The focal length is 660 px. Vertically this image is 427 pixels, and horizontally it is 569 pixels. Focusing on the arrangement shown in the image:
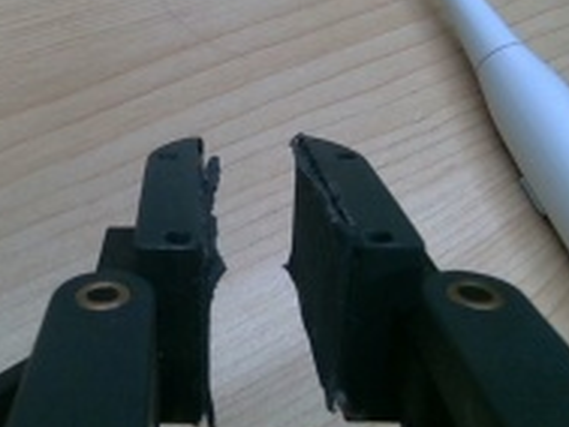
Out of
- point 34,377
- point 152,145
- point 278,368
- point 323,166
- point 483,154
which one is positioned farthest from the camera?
point 483,154

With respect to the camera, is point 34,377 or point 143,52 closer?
point 34,377

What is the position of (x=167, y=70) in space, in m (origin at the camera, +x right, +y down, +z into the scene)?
(-0.037, -0.045, 0.202)

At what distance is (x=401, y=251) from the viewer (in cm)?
7.9

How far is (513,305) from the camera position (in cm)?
7.6

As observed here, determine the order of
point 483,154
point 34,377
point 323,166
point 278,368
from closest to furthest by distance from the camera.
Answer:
1. point 34,377
2. point 323,166
3. point 278,368
4. point 483,154

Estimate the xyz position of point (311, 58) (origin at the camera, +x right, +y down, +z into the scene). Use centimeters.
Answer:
(0.8, -5.1, 21.6)

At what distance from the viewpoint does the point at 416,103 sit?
0.216 metres

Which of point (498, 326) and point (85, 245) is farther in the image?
point (85, 245)

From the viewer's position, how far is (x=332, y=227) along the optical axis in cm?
8.4

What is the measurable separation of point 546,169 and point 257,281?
0.087 m

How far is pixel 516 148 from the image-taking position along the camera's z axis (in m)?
0.202

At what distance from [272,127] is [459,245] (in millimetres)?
63

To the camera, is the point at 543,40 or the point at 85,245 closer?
the point at 85,245

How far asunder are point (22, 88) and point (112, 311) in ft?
0.470

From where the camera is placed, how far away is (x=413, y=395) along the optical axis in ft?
0.262

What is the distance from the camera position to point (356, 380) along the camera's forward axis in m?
0.085

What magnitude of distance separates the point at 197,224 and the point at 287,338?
0.317ft

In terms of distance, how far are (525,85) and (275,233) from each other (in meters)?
0.087

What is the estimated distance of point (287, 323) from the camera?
0.571 feet

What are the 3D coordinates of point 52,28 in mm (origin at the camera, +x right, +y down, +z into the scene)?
(-76, -60, 201)

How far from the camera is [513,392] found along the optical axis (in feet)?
0.206

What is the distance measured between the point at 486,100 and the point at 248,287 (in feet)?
0.321
